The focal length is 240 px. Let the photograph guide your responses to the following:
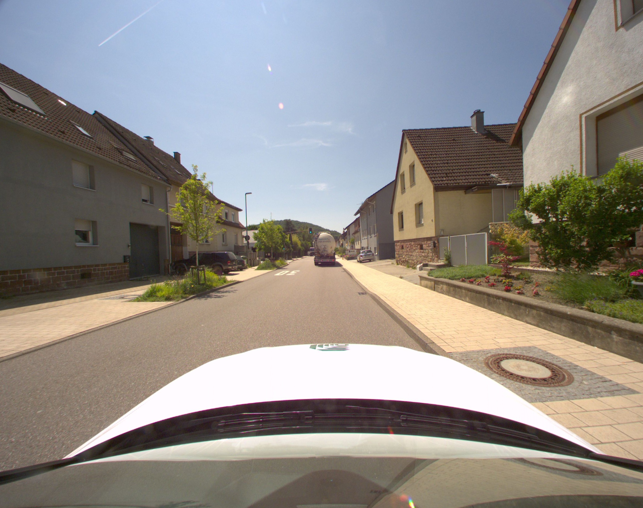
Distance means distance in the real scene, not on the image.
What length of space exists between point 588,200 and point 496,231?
4.90 metres

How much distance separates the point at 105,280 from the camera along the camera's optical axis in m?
13.0

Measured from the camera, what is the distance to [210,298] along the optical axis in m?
8.84

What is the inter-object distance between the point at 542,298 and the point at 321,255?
2351 cm

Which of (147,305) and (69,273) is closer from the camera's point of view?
(147,305)

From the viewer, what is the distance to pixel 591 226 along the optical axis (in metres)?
4.29

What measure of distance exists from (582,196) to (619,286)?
5.08 feet

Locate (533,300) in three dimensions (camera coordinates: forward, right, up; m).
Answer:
(4.14, 3.58, -0.81)

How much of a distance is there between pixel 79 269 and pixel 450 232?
61.8ft

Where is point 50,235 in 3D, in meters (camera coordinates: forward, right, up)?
(10.42, -11.94, 0.75)

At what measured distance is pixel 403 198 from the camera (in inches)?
713

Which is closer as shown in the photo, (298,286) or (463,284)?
(463,284)

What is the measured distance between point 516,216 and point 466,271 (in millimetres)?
2374

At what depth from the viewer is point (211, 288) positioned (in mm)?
10668

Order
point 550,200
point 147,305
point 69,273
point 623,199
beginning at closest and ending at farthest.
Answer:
1. point 623,199
2. point 550,200
3. point 147,305
4. point 69,273

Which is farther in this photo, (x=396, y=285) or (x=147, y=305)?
(x=396, y=285)

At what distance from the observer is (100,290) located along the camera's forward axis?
36.3 feet

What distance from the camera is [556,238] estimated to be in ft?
15.9

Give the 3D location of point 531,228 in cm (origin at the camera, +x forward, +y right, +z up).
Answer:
(534, 457, 54)

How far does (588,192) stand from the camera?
13.9ft

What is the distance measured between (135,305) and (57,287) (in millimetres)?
6702

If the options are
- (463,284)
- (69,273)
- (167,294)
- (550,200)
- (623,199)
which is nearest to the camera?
(623,199)

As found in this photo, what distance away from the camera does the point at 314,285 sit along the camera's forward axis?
11.4 meters
